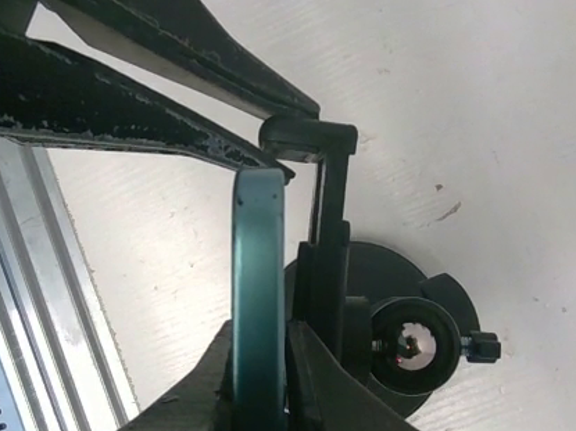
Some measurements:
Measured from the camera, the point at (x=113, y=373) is 40.2cm away.
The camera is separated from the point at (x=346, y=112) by 37.4cm.
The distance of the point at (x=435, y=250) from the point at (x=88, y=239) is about 22.8cm.
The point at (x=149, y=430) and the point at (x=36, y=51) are 6.6cm apart.
